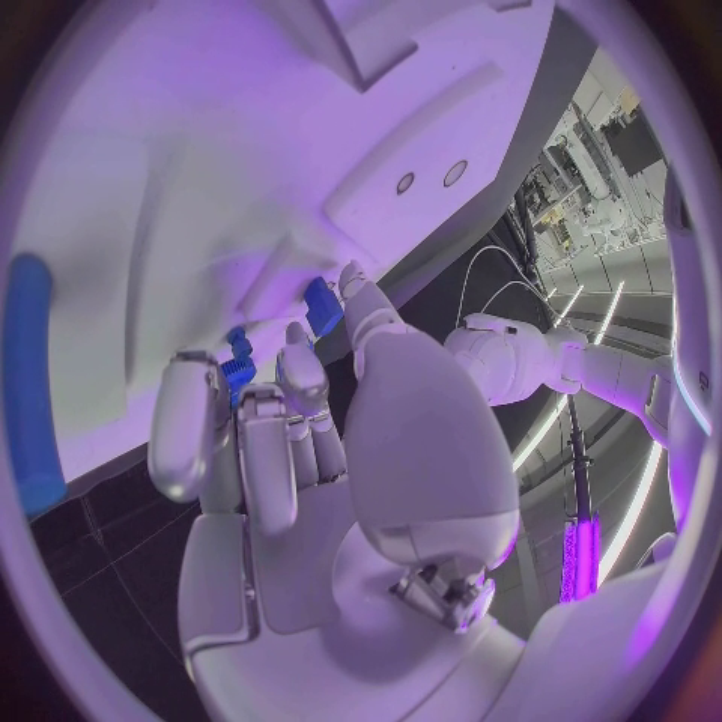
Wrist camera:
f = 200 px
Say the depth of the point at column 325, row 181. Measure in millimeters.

74 millimeters

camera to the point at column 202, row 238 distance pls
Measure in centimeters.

5.5 centimeters

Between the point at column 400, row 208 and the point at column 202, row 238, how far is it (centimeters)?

11.5 centimeters

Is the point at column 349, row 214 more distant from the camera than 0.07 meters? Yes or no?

yes

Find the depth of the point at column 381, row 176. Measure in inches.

3.2 inches

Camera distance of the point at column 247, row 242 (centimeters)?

7.5 centimeters

